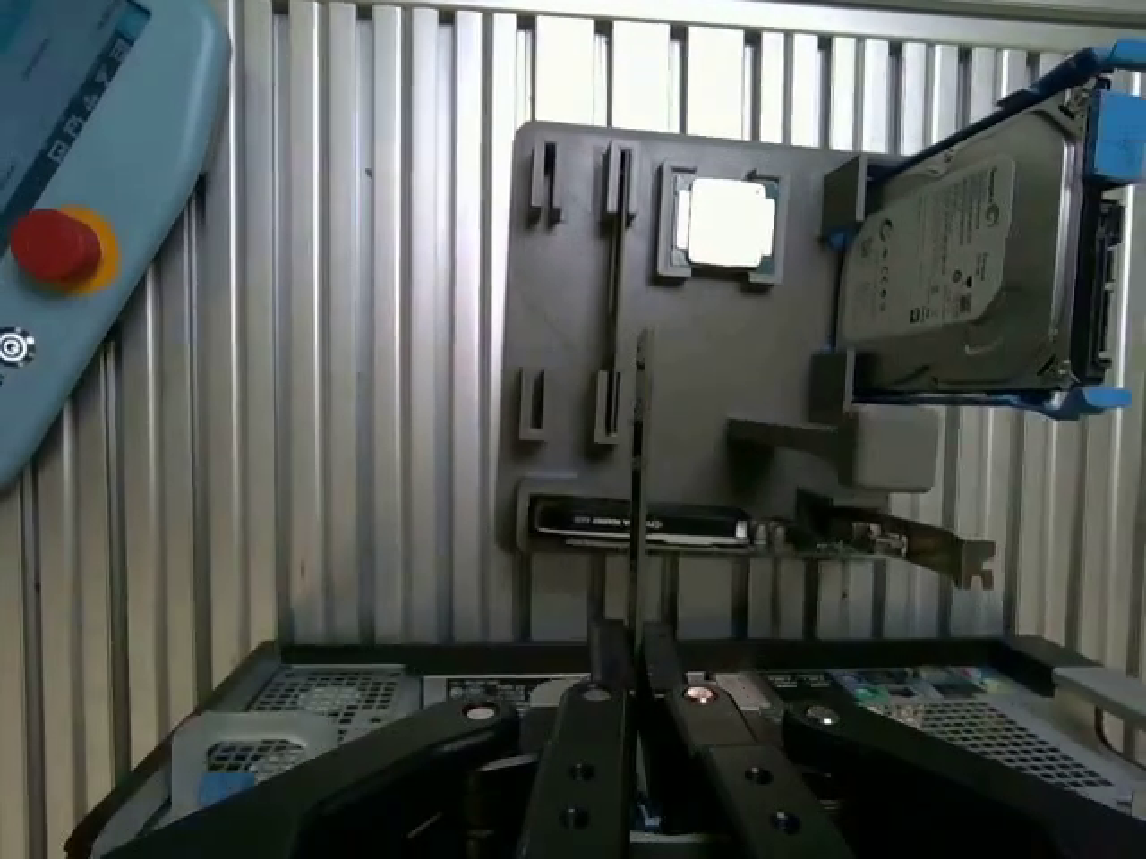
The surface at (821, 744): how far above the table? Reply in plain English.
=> Its height is 10.8 inches.
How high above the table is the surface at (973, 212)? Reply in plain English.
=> Its height is 4.6 inches.
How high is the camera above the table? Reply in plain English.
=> It's 14.3 inches up.
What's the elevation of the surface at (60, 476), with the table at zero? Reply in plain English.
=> Its height is 0.0 inches.
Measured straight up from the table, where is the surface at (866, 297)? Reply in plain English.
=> It's 1.8 inches up.
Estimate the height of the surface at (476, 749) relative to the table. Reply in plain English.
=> It's 10.6 inches up.
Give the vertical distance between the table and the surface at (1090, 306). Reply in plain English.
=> It's 6.3 inches up.
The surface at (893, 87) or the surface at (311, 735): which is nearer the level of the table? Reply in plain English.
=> The surface at (893, 87) is lower.
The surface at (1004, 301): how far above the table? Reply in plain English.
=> Its height is 5.3 inches.
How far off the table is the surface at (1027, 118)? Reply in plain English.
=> Its height is 5.5 inches.
